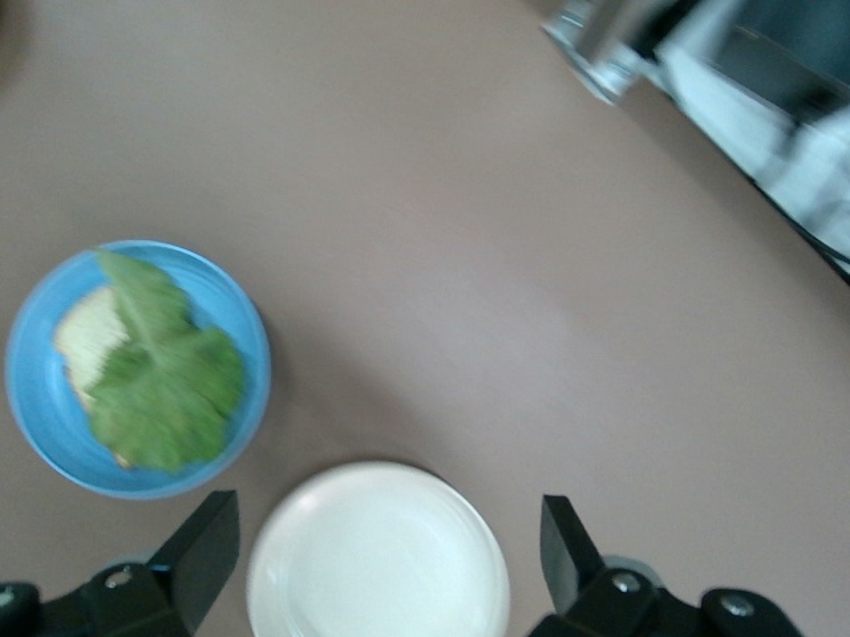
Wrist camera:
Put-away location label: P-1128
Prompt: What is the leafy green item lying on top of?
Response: A slice of bread

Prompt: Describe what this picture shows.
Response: A robot's black gripper fingers reach over a brownish-grey surface holding a blue plate with bread and a green leaf, an empty white plate, and part of a silver and black object in the corner.

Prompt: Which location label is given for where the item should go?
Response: P-1128

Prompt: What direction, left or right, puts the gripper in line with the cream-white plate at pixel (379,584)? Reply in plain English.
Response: I'm going with left.

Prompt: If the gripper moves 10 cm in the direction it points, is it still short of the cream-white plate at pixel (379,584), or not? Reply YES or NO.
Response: YES

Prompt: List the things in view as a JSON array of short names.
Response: ["blue plate", "slice of bread", "green leaf", "white plate", "black gripper fingers", "silver and black object"]

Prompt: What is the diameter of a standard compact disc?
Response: 12 centimetres

